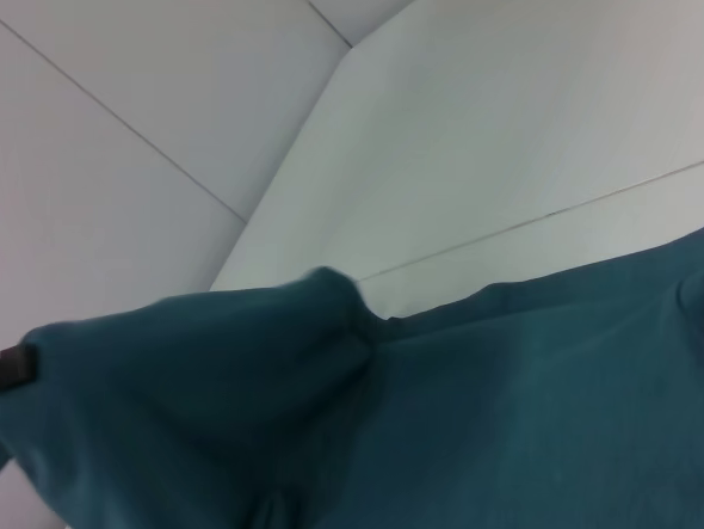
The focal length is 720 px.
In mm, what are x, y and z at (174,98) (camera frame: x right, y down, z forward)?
(-246, -231, 1009)

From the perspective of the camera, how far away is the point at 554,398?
1.232ft

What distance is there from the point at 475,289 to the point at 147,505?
25.2 centimetres

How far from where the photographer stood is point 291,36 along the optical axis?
1.143 metres

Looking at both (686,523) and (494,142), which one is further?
(494,142)

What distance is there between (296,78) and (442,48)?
1.101ft

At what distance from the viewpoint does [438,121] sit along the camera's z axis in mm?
736

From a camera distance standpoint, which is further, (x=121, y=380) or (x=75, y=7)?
(x=75, y=7)

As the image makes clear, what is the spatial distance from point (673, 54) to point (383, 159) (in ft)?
1.141

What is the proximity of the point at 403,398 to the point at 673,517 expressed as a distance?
18.6 cm

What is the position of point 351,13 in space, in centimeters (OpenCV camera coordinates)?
(-0.1, -39.8, 115.4)

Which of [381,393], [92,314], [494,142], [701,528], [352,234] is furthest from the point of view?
[92,314]

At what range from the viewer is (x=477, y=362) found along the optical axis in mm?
430

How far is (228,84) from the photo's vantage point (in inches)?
41.91

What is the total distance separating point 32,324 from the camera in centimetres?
86.4

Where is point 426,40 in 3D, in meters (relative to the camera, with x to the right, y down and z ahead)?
(0.096, -0.290, 0.940)

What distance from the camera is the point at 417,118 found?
0.785 metres

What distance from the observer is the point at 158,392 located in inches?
15.42

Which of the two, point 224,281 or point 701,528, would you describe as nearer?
point 701,528

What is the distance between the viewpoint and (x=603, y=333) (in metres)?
0.383

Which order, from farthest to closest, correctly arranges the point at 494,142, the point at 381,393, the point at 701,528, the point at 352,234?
the point at 352,234 → the point at 494,142 → the point at 381,393 → the point at 701,528

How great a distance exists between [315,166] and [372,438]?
0.576 metres

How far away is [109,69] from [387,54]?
1.246 feet
